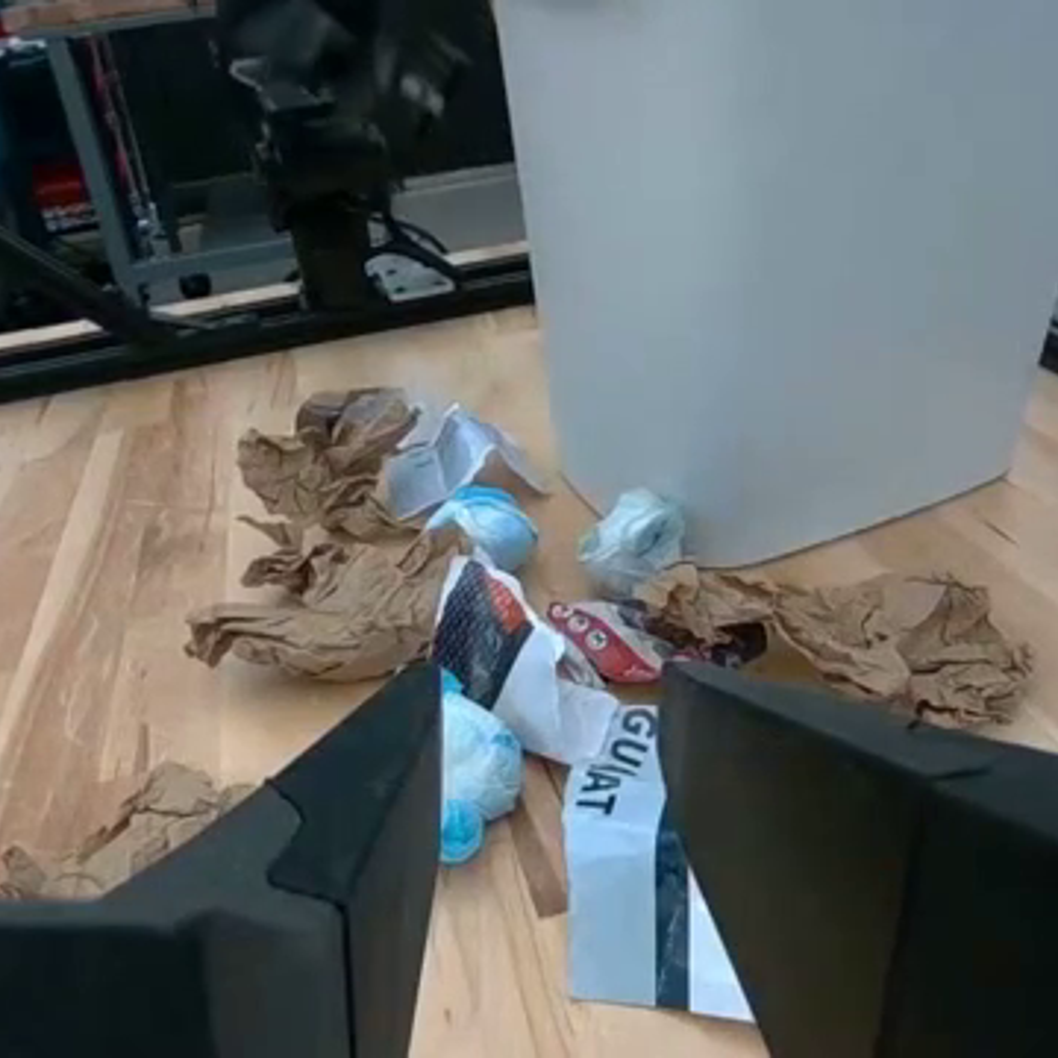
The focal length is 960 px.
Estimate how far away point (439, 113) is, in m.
0.55
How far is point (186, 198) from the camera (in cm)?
292.5
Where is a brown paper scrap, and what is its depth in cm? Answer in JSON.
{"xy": [177, 803], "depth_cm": 31.9}
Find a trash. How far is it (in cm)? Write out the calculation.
Location: (636, 542)
Edges: (588, 571), (677, 509)
Size in pixels = √((677 - 588)² + (571 - 509)²) = 108 px
Real size ≈ 4.2 cm
Depth = focal length · real size / size in pixels = 960 · 4.2 / 108 = 37.3 cm
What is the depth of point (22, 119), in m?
2.31
